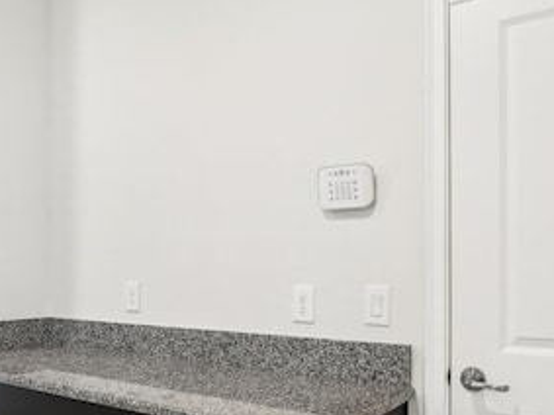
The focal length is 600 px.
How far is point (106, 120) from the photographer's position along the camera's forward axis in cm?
259

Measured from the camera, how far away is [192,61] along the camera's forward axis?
234cm

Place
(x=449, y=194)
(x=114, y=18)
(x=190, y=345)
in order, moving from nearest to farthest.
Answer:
(x=449, y=194) < (x=190, y=345) < (x=114, y=18)

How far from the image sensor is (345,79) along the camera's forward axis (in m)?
1.98

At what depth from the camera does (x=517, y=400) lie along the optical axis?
1655 mm

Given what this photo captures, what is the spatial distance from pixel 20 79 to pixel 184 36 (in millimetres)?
881

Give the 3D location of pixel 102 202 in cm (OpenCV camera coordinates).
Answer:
(-77, -2, 256)

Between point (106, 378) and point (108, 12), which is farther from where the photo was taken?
point (108, 12)

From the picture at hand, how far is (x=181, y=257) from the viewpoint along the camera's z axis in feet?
7.52

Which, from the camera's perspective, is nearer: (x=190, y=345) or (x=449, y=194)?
(x=449, y=194)

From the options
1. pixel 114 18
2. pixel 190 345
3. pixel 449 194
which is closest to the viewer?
pixel 449 194

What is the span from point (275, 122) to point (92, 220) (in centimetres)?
99

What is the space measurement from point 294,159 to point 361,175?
0.86 feet

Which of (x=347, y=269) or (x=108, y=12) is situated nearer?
(x=347, y=269)

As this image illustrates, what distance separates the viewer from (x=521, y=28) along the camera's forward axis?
175 centimetres

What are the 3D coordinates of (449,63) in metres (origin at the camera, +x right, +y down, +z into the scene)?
(0.47, -0.39, 1.82)

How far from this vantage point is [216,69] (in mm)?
2274

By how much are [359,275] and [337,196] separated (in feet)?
0.83

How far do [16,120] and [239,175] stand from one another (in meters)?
1.19

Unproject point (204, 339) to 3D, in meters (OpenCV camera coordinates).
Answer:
(-0.27, 0.49, 2.17)

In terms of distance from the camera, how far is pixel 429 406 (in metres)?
1.75

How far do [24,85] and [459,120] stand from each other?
6.35 ft

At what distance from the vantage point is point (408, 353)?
1.78 metres
